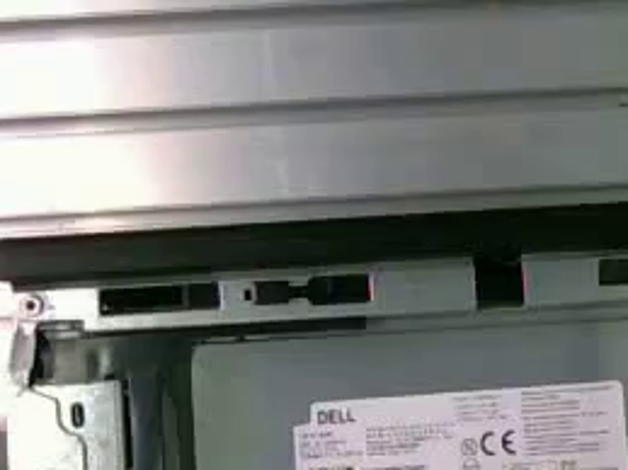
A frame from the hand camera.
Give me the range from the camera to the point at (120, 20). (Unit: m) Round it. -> roughly 0.41 m
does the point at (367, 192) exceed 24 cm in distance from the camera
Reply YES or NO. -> YES
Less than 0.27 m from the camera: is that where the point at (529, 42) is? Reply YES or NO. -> NO
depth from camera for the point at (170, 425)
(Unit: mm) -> roughly 221 mm
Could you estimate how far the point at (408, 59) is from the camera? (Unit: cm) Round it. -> roughly 39 cm
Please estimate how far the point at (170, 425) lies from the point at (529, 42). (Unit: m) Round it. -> roughly 0.24 m
